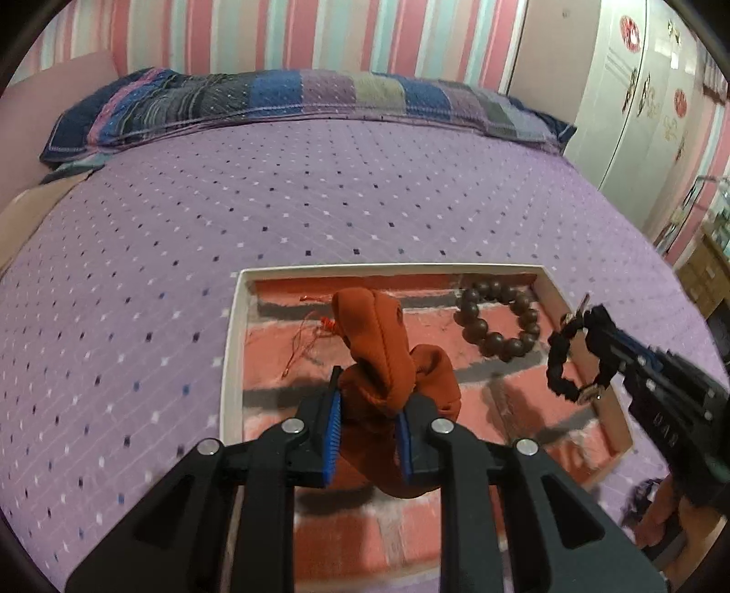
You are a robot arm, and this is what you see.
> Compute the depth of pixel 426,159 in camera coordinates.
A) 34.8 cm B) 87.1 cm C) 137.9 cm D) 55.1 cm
D
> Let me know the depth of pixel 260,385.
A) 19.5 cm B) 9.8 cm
A
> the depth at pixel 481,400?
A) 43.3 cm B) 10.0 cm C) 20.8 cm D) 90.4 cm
C
